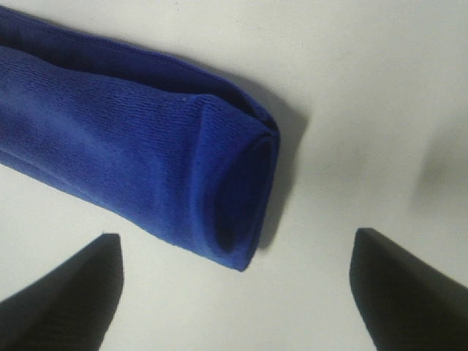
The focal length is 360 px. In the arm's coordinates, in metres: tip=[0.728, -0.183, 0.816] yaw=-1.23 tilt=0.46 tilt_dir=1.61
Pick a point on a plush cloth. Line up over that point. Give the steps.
Plush cloth: pixel (142, 134)
Going straight down, the gripper lands at: (288, 200)
Offset right in the image ≈ -0.059 m
Offset up in the image ≈ 0.032 m
Image right, in the arm's axes = (cos(yaw), sin(yaw)) = (cos(-1.23), sin(-1.23)) = (0.334, -0.942)
Image up, in the arm's axes = (-sin(yaw), cos(yaw)) = (0.942, 0.334)
Move = offset right × image right + offset up × image up = -0.059 × (0.334, -0.942) + 0.032 × (0.942, 0.334) = (0.010, 0.066) m
Target = tip + move = (0.728, -0.183) + (0.010, 0.066) = (0.738, -0.117) m
Length of the move = √(0.010² + 0.066²) = 0.067 m
Lined up to begin with (within 0.02 m)? 0.067 ≥ 0.02, so no
